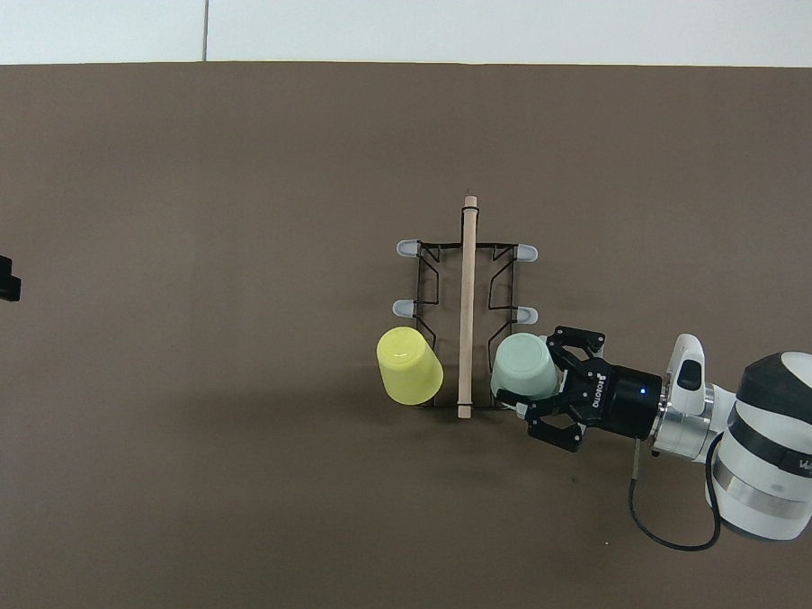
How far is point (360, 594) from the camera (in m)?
0.816
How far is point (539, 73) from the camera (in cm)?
89.5
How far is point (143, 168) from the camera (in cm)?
88.2
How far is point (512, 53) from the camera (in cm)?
90.8
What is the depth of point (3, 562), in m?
0.816
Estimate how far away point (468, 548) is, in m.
0.824
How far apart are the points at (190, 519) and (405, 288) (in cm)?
42.1
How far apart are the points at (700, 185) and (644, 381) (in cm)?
37.0
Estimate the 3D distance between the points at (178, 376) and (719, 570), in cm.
77.4
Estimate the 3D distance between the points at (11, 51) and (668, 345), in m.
1.051
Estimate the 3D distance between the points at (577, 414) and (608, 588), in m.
0.299
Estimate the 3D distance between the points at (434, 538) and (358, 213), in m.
0.461
